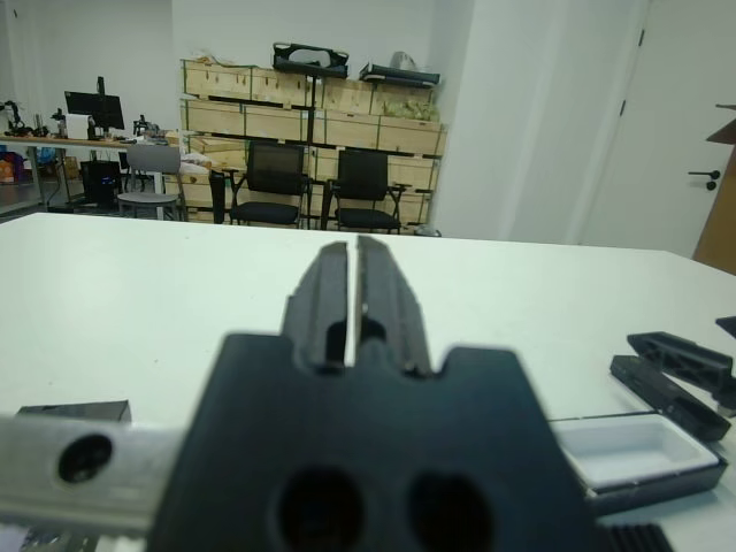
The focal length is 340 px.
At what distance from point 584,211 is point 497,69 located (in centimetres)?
115.3

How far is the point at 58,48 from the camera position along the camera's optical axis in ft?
8.787

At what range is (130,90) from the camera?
2.846 m

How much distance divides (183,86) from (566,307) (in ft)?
7.803

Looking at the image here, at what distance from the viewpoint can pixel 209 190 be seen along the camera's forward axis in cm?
207.9

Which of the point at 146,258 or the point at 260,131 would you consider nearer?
the point at 146,258

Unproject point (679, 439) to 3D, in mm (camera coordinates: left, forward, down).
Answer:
(-217, 217, 107)

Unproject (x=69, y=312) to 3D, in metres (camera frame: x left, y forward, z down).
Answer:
(0.281, 0.335, 0.034)

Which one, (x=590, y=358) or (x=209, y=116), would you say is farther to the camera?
(x=209, y=116)

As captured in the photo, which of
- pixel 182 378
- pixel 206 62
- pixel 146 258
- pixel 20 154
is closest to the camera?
pixel 182 378

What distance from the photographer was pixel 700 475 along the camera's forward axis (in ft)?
0.650

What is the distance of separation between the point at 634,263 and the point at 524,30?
207.2cm

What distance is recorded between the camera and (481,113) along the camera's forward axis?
218.5cm

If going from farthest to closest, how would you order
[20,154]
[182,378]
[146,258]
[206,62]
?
[20,154]
[206,62]
[146,258]
[182,378]

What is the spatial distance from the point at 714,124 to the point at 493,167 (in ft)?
3.564

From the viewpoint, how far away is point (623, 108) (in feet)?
6.784

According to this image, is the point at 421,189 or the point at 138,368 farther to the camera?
the point at 421,189

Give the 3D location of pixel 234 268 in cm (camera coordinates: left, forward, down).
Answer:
(16.0, 46.3, -1.3)

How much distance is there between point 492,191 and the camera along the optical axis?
2.366 m

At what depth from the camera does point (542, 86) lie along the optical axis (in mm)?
2127

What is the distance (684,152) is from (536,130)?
31.36 inches

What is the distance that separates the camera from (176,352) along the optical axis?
295 mm

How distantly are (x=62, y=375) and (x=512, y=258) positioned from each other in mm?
634
